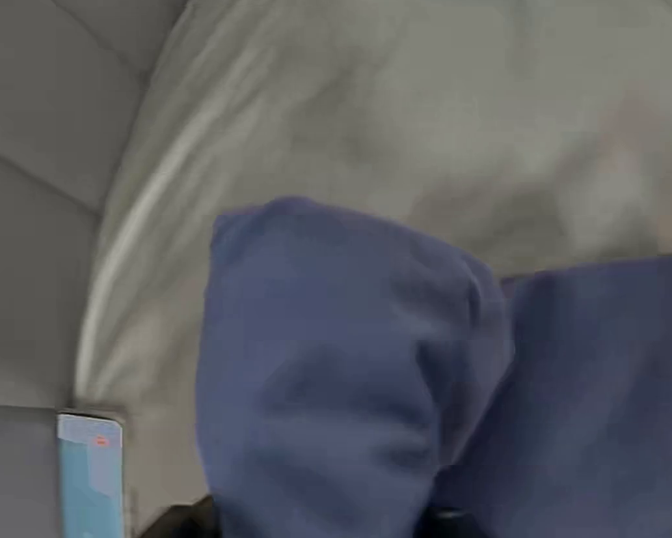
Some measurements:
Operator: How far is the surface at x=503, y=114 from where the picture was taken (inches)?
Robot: about 6.1 inches
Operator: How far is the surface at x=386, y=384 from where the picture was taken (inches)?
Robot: about 2.9 inches
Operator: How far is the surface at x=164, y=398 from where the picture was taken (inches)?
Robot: about 6.5 inches
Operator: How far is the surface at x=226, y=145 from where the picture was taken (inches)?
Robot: about 8.4 inches
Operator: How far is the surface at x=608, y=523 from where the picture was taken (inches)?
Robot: about 3.2 inches
